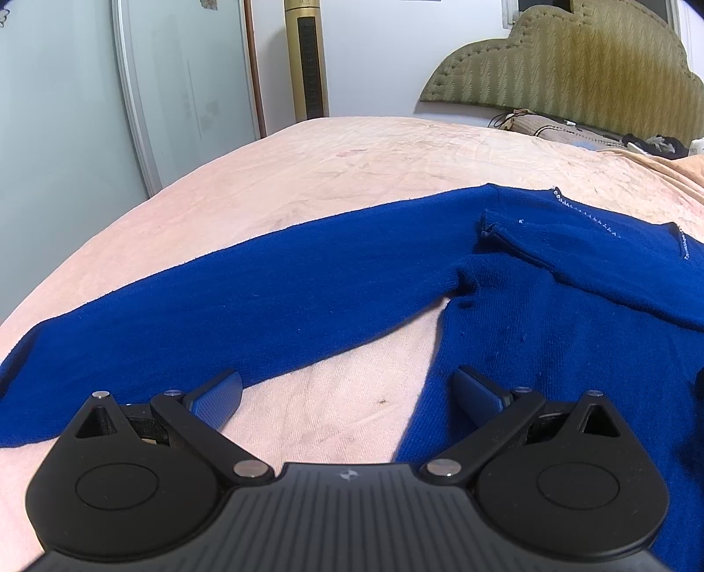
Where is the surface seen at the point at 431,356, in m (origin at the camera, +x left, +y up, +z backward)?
(-0.041, -0.031, -0.156)

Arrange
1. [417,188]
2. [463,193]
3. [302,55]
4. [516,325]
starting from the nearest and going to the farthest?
[516,325]
[463,193]
[417,188]
[302,55]

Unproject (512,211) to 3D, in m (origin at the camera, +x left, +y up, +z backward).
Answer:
(-0.145, 0.072, -0.260)

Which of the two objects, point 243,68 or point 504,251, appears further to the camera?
point 243,68

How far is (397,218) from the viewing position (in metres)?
0.241

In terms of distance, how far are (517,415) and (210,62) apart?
1.331 m

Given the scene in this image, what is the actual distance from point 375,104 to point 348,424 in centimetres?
143.8

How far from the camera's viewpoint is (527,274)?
0.182 metres

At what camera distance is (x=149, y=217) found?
0.315 metres

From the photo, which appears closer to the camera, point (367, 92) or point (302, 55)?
point (302, 55)

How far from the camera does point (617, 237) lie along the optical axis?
0.748ft

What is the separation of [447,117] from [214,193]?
1.252 m

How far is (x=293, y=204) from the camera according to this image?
30.4 centimetres

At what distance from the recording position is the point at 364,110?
1.291 m

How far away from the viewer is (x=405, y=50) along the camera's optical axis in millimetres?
1090

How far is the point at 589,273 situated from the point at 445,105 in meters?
1.321

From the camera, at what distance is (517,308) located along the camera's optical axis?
0.537 feet

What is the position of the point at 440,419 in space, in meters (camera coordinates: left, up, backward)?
(-0.038, -0.051, -0.124)

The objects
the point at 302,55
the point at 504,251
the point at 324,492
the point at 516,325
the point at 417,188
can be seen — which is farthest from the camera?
the point at 302,55

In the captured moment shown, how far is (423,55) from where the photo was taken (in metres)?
1.092

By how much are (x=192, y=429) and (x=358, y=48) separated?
149.1cm

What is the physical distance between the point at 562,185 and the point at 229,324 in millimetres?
416

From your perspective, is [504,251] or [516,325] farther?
[504,251]
